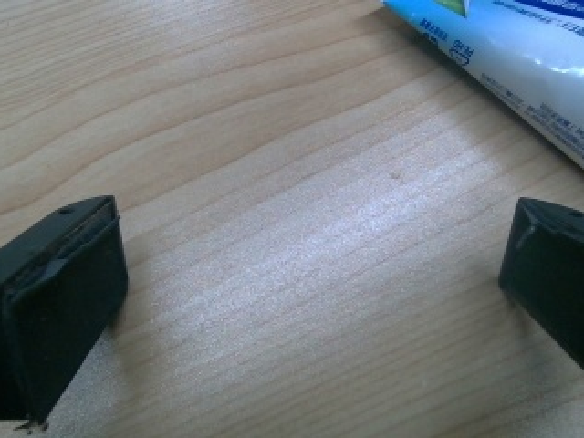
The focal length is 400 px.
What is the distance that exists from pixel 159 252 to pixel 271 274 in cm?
2.9

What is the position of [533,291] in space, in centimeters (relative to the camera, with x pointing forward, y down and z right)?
(8.0, 1.5, 4.9)

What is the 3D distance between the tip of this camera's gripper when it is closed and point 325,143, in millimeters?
24

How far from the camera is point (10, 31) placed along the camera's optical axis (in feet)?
0.42

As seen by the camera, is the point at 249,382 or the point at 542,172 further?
the point at 542,172

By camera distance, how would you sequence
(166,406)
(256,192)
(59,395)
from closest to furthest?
(59,395), (166,406), (256,192)

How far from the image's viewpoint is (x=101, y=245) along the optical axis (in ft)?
0.25

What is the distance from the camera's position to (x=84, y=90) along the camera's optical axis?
12.0 centimetres

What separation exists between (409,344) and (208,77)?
9.6cm

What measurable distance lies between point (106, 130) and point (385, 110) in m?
0.08

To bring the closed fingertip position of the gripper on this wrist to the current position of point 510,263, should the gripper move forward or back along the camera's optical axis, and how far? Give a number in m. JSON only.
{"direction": "back", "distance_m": 0.026}

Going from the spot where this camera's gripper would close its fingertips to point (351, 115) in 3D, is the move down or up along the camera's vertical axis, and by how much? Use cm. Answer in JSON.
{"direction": "up", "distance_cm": 3.3}

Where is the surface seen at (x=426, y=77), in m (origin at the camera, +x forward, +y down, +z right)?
(0.125, -0.045, 0.042)

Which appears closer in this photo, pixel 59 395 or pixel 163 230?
pixel 59 395

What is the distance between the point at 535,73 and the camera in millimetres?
103

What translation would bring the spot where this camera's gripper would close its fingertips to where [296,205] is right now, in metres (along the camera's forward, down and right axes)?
(-0.004, -0.006, -0.008)

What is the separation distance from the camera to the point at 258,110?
4.67 inches

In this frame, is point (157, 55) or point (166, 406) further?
point (157, 55)

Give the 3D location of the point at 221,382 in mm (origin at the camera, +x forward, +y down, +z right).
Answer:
(90, 37, -16)

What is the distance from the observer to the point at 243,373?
0.09m

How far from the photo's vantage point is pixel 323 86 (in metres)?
0.12

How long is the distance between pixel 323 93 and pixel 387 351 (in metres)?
0.08

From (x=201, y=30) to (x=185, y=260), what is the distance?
7.9cm

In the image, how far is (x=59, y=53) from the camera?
0.12m

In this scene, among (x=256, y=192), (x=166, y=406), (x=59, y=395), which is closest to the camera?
(x=59, y=395)

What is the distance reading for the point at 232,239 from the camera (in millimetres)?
103

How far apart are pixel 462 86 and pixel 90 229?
0.372 feet
